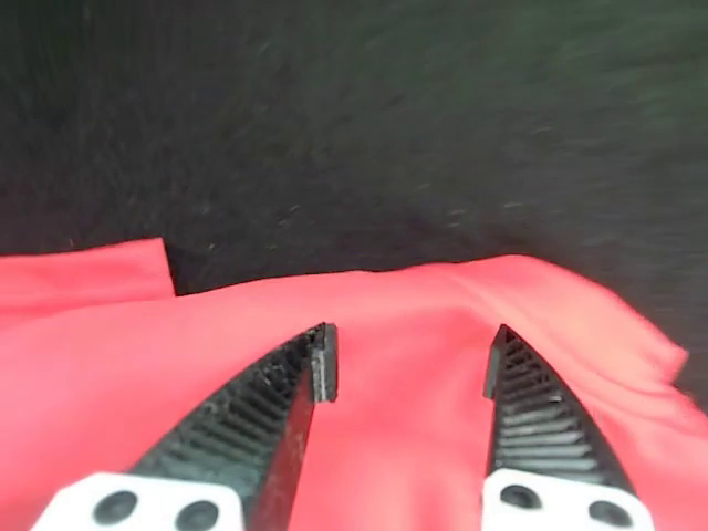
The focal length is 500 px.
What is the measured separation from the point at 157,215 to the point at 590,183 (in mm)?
146

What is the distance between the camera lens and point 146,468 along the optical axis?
8.2 cm

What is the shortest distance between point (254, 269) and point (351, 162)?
0.051 meters

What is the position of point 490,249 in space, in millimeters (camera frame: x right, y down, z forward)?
(47, -3, 167)

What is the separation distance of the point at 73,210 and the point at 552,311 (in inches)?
6.62

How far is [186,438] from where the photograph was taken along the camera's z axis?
0.089 meters

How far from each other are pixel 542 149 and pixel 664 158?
3.6 centimetres

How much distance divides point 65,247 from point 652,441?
209 millimetres

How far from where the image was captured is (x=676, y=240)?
15.8 centimetres

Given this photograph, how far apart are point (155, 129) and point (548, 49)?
0.429 feet

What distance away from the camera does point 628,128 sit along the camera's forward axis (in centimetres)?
15.5

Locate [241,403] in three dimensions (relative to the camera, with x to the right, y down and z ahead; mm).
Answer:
(-21, 29, 100)

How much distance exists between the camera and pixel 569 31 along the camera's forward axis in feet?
0.500

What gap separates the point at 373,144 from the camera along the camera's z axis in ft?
0.545

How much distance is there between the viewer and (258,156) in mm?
172

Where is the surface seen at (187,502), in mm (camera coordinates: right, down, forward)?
(-23, 35, 73)

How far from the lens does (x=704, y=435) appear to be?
155 millimetres

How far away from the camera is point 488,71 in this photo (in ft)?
0.516
